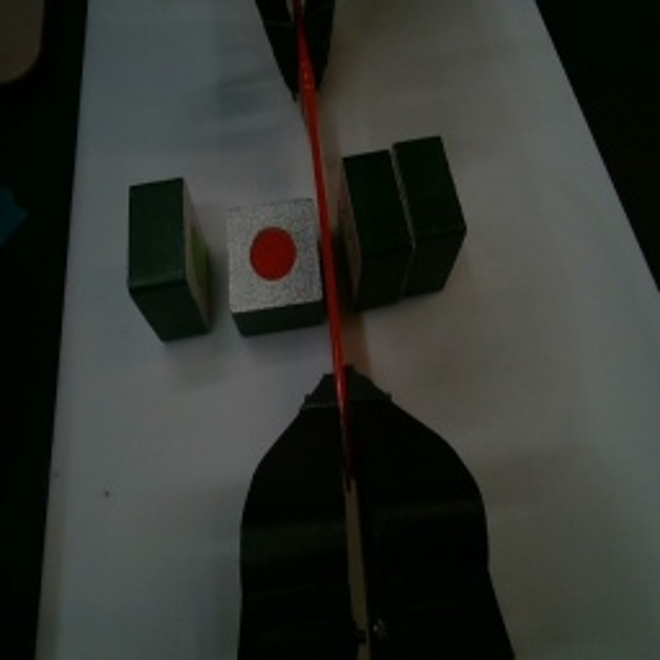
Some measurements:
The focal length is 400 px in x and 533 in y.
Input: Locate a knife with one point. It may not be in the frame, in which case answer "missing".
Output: missing
